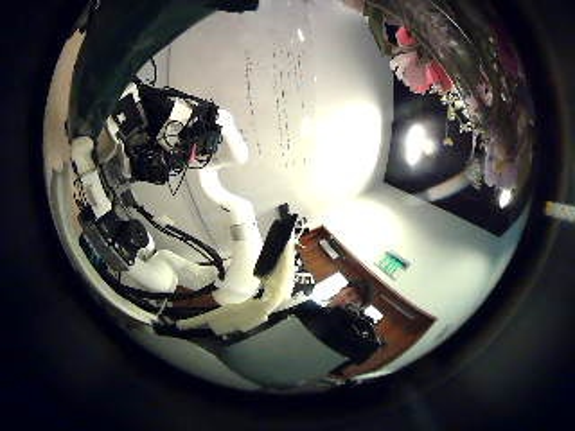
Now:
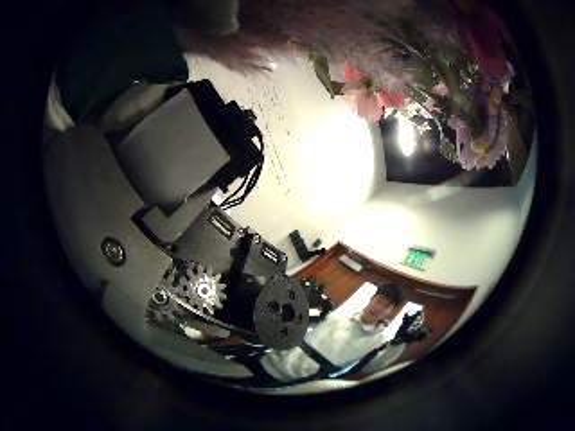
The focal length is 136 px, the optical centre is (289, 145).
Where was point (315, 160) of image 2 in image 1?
[322, 140]
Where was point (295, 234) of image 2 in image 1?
[284, 207]
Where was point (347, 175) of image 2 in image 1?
[348, 163]
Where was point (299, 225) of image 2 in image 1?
[289, 199]
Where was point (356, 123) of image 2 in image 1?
[373, 115]
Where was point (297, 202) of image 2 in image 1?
[294, 176]
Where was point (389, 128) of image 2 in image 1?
[401, 129]
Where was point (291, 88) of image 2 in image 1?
[317, 63]
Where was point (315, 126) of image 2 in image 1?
[331, 107]
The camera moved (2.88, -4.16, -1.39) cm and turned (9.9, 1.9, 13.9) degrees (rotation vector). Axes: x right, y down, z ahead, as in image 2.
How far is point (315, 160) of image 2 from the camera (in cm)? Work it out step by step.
In image 1: (322, 140)
Lens distortion: small
Without the rotation = (322, 140) rotated by (-9.9, -1.9, -13.9) degrees = (318, 156)
Parallax in y = 156 - 160 = -4 px, too small to triangulate
Estimated depth ~ 134.5 cm
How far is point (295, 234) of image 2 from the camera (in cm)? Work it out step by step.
In image 1: (284, 207)
Lens distortion: too large to triangulate
Estimated depth ~ 118.5 cm
